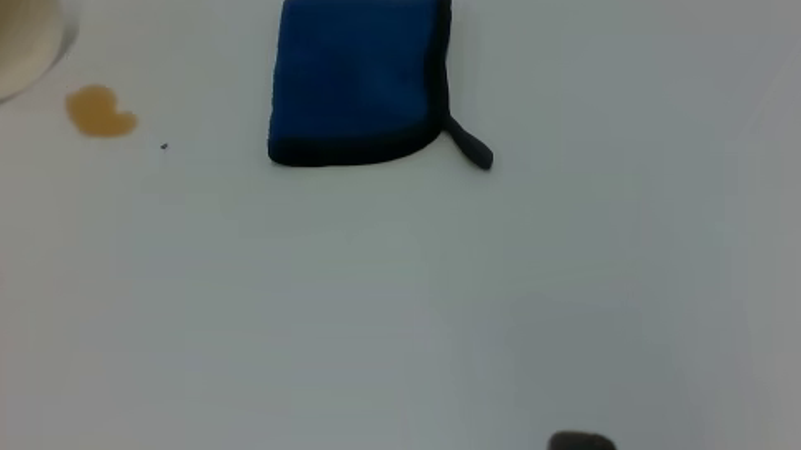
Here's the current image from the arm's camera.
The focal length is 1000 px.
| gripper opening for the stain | 1.2 in |
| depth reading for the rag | 23.7 in |
